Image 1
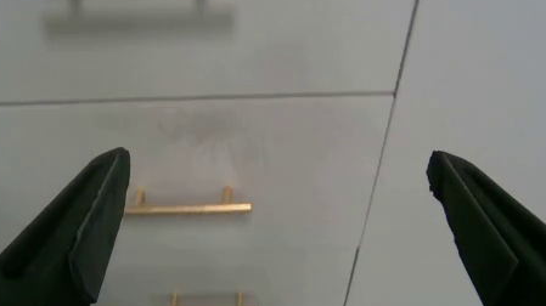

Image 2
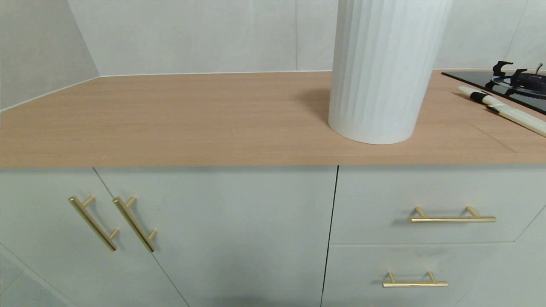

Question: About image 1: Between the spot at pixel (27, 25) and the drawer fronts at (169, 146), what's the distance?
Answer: 150 millimetres.

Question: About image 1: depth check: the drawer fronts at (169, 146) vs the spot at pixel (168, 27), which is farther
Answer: The drawer fronts at (169, 146).

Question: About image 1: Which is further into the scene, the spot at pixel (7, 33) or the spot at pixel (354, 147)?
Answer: The spot at pixel (354, 147).

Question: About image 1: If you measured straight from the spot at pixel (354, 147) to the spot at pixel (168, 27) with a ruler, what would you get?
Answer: 204 millimetres.

